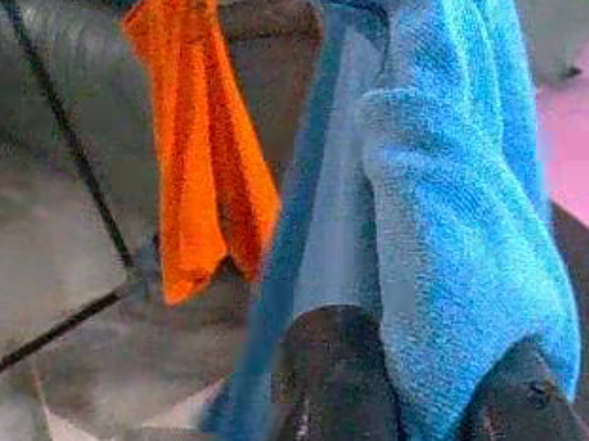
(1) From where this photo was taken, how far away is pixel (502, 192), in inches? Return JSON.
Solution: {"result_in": 3.3}
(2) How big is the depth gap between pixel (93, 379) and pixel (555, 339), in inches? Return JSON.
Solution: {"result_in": 41.4}
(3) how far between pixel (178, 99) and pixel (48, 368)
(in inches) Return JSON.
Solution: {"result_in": 25.9}
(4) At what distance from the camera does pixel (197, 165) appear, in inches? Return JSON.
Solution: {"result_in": 26.0}
